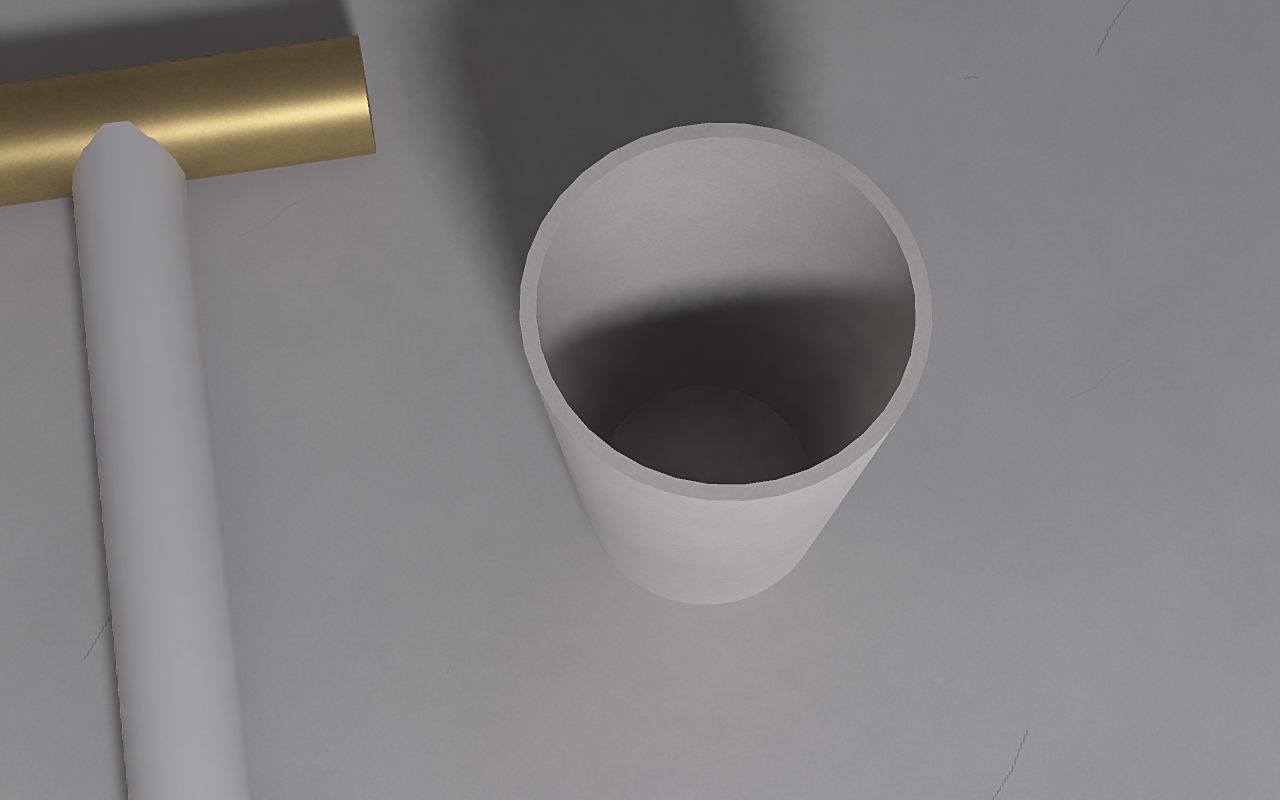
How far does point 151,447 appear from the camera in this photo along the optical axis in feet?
1.65

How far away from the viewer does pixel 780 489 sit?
1.390ft

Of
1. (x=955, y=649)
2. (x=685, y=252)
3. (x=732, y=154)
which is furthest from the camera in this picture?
(x=955, y=649)

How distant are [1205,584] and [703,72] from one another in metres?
0.16

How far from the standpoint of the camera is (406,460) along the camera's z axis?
530 mm

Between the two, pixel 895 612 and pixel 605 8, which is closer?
pixel 895 612

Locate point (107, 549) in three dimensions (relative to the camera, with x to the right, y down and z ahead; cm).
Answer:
(-11.0, 3.1, 50.2)

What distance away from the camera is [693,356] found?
1.712 feet

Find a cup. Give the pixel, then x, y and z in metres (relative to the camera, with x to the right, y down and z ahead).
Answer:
(721, 348), at (0.017, -0.011, 0.519)

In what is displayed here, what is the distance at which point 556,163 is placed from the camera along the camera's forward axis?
1.829 ft

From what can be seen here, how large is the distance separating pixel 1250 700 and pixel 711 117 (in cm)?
17.8

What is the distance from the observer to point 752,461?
0.53 meters

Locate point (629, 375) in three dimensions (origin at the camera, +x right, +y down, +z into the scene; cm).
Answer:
(-0.2, -0.5, 51.6)

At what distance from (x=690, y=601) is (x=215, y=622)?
0.327ft

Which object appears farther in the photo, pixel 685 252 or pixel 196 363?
pixel 196 363

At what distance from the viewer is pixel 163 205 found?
1.729ft

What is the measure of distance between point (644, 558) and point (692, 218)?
0.07m

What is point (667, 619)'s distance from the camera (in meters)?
0.52
